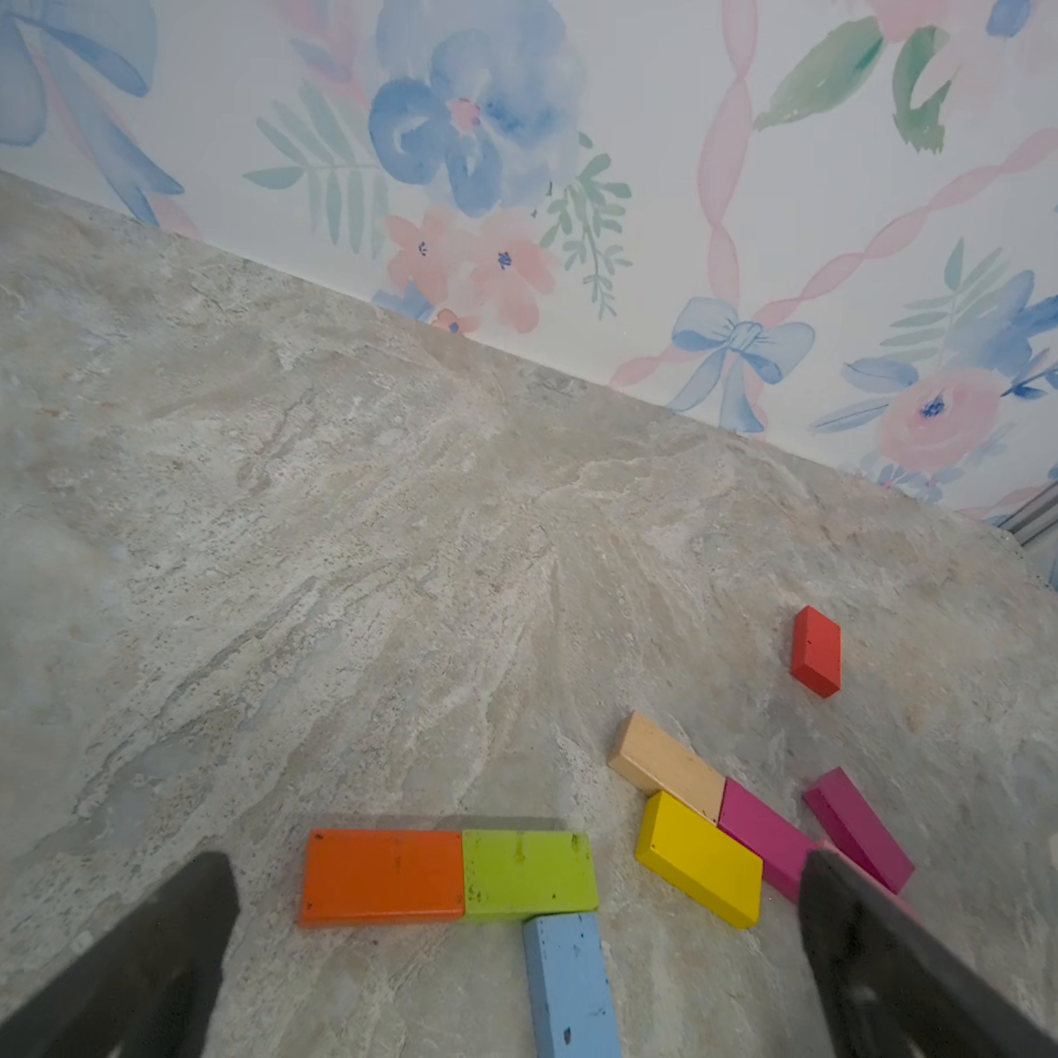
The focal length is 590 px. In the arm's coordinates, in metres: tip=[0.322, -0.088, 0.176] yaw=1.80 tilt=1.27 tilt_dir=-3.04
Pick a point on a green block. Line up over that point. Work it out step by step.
Green block: pixel (528, 868)
Spot straight below the gripper: (337, 1022)
Error right in the image ≈ 0.065 m
Error up in the image ≈ 0.050 m
Image right, in the arm's axes = (cos(yaw), sin(yaw)) = (cos(1.80), sin(1.80)) = (-0.227, 0.974)
Image up, in the arm's axes = (-sin(yaw), cos(yaw)) = (-0.974, -0.227)
Move = error right × image right + error up × image up = 0.065 × (-0.227, 0.974) + 0.050 × (-0.974, -0.227) = (-0.063, 0.052) m
Target = tip + move = (0.322, -0.088) + (-0.063, 0.052) = (0.259, -0.036) m
Distance to move = √((-0.063)² + 0.052²) = 0.082 m
Already lined up (within 0.02 m)? 0.082 ≥ 0.02, so no
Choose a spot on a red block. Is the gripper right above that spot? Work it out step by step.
Red block: pixel (816, 648)
Spot straight below the gripper: (337, 1022)
Error right in the image ≈ 0.281 m
Error up in the image ≈ 0.204 m
Image right, in the arm's axes = (cos(yaw), sin(yaw)) = (cos(1.80), sin(1.80)) = (-0.227, 0.974)
Image up, in the arm's axes = (-sin(yaw), cos(yaw)) = (-0.974, -0.227)
Move = error right × image right + error up × image up = 0.281 × (-0.227, 0.974) + 0.204 × (-0.974, -0.227) = (-0.262, 0.227) m
Target = tip + move = (0.322, -0.088) + (-0.262, 0.227) = (0.060, 0.139) m
Distance to move = √((-0.262)² + 0.227²) = 0.347 m
Lined up (within 0.02 m)? 0.347 ≥ 0.02, so no
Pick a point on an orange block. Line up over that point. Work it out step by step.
Orange block: pixel (382, 875)
Spot straight below the gripper: (337, 1022)
Error right in the image ≈ 0.005 m
Error up in the image ≈ 0.040 m
Image right, in the arm's axes = (cos(yaw), sin(yaw)) = (cos(1.80), sin(1.80)) = (-0.227, 0.974)
Image up, in the arm's axes = (-sin(yaw), cos(yaw)) = (-0.974, -0.227)
Move = error right × image right + error up × image up = 0.005 × (-0.227, 0.974) + 0.040 × (-0.974, -0.227) = (-0.040, -0.004) m
Target = tip + move = (0.322, -0.088) + (-0.040, -0.004) = (0.282, -0.092) m
Distance to move = √((-0.040)² + (-0.004)²) = 0.040 m
Already lined up (within 0.02 m)? 0.040 ≥ 0.02, so no
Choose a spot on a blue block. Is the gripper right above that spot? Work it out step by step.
Blue block: pixel (575, 997)
Spot straight below the gripper: (337, 1022)
Error right in the image ≈ 0.084 m
Error up in the image ≈ 0.010 m
Image right, in the arm's axes = (cos(yaw), sin(yaw)) = (cos(1.80), sin(1.80)) = (-0.227, 0.974)
Image up, in the arm's axes = (-sin(yaw), cos(yaw)) = (-0.974, -0.227)
Move = error right × image right + error up × image up = 0.084 × (-0.227, 0.974) + 0.010 × (-0.974, -0.227) = (-0.029, 0.080) m
Target = tip + move = (0.322, -0.088) + (-0.029, 0.080) = (0.293, -0.008) m
Distance to move = √((-0.029)² + 0.080²) = 0.085 m
Lined up (within 0.02 m)? 0.085 ≥ 0.02, so no
